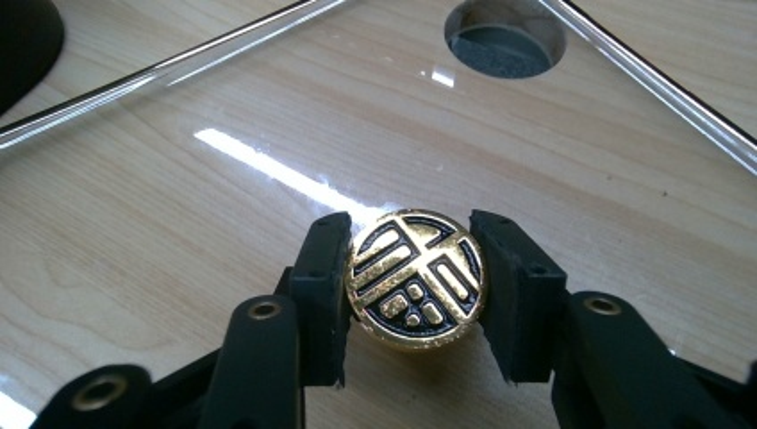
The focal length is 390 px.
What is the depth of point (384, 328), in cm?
7.7
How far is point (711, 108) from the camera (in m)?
0.144
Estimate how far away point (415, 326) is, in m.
0.077
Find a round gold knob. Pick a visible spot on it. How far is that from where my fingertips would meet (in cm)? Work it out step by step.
Where the fingertips would meet: pixel (408, 237), depth ≈ 11.2 cm
Round gold knob: pixel (413, 272), depth ≈ 8.1 cm
Forward = object depth - fingertip depth = 8.1 - 11.2 = -3.1 cm
Right of the fingertips ≈ -0.1 cm
Down from the fingertips ≈ 0.6 cm
Straight-line distance = √(forward² + right² + down²) = √((-3.1)² + (-0.1)² + 0.6²) = 3.2 cm
